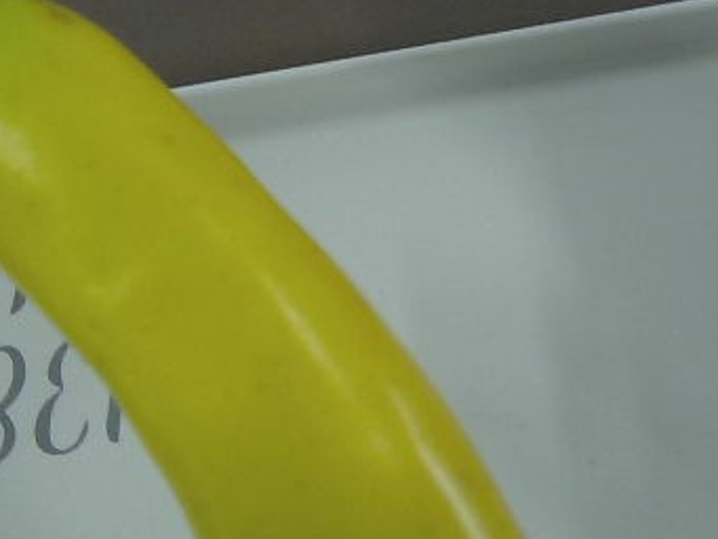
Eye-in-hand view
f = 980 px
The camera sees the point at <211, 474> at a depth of 136 mm.
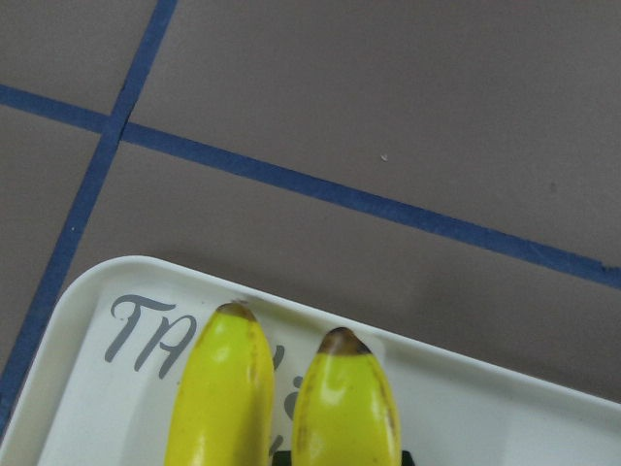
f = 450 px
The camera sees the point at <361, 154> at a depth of 212 mm.
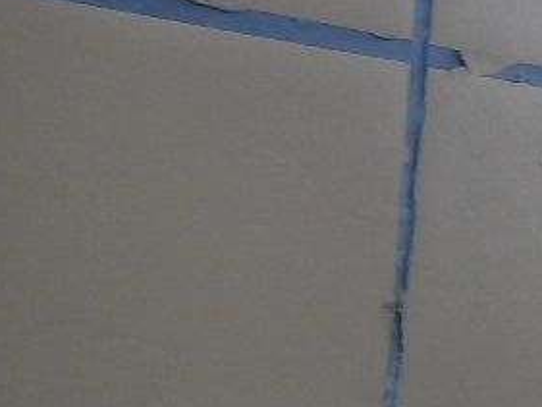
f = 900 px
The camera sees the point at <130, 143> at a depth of 316 mm.
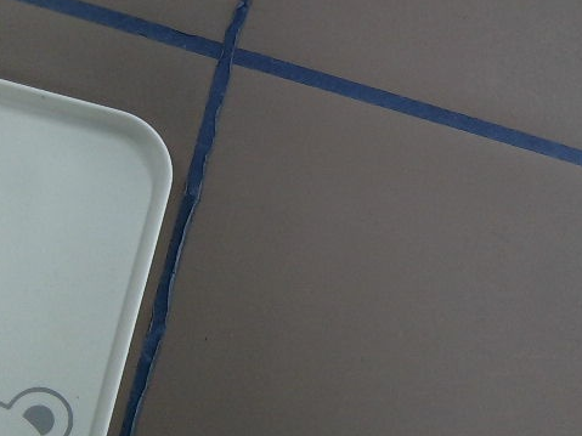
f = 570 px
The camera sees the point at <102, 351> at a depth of 314 mm.
